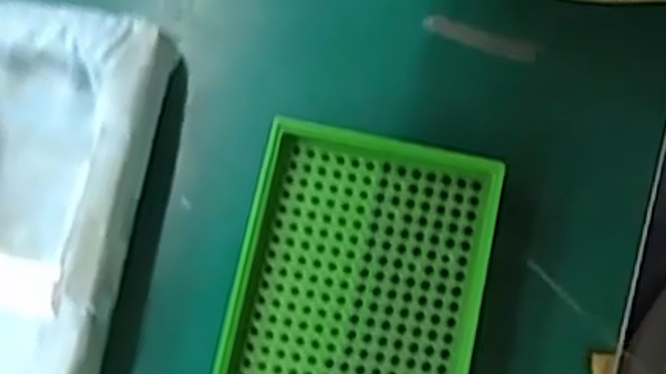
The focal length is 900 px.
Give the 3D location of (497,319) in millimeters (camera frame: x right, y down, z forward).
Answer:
(74, 60, 398)

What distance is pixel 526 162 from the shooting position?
15.29 inches

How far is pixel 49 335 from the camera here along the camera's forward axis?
1.089ft

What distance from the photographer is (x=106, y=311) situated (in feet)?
1.136

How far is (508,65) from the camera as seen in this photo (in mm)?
375

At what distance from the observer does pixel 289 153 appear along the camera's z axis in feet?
1.160

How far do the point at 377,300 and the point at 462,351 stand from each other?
0.037 metres

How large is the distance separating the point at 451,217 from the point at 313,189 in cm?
5.5

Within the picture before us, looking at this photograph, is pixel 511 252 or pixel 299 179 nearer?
pixel 299 179

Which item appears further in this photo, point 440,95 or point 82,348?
point 440,95

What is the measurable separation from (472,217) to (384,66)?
83mm

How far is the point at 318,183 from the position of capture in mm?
353

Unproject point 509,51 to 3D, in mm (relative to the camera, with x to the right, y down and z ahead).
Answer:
(74, -57, 372)

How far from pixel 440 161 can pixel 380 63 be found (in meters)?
0.066

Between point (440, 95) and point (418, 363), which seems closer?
point (418, 363)

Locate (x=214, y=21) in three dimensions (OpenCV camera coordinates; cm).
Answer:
(-4.9, -6.9, 38.3)

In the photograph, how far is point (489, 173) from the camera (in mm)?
340

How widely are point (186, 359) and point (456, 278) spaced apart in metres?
0.116

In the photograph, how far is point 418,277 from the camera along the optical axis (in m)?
0.343

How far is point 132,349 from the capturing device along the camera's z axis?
1.206 feet

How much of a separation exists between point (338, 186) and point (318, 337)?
5.9cm
